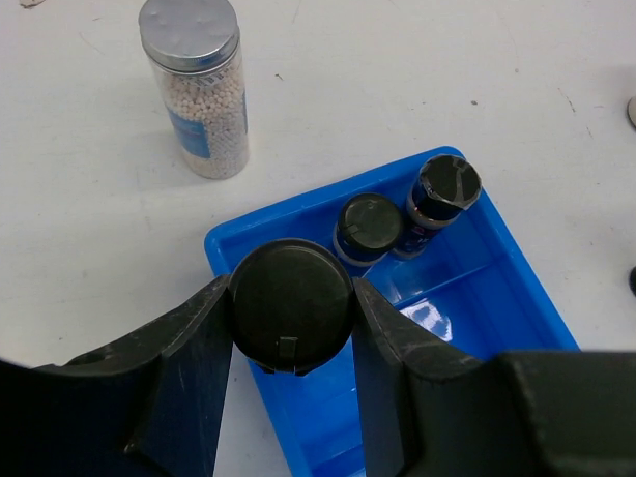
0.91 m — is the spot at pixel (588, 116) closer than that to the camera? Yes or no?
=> Yes
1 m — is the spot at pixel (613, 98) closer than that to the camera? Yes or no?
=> Yes
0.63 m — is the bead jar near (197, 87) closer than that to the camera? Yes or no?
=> Yes
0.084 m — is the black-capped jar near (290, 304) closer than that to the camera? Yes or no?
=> No
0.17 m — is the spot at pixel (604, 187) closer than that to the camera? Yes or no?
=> No
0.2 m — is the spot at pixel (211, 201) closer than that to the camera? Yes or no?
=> No
